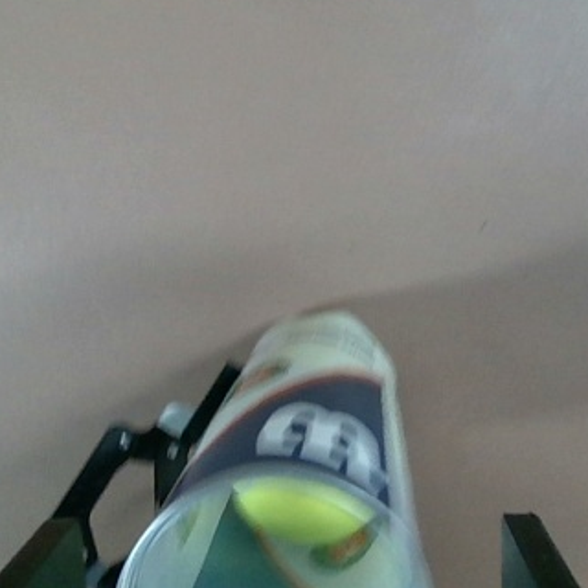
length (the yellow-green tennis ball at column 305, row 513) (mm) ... 34
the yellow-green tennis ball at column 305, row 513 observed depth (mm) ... 183
